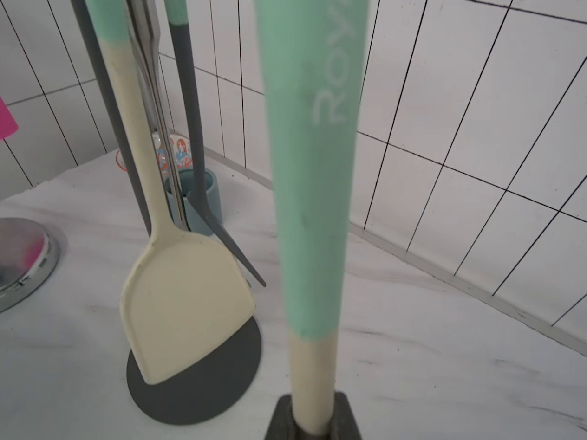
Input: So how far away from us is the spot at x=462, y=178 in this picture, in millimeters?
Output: 385 mm
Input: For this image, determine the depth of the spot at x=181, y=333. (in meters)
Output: 0.234 m
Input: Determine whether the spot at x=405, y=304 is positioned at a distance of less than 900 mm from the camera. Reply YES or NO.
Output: YES
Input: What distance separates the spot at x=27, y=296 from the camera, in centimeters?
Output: 38.8 cm
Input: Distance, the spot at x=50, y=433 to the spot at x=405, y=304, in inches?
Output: 15.6 in
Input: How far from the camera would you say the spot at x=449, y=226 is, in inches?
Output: 16.8 in
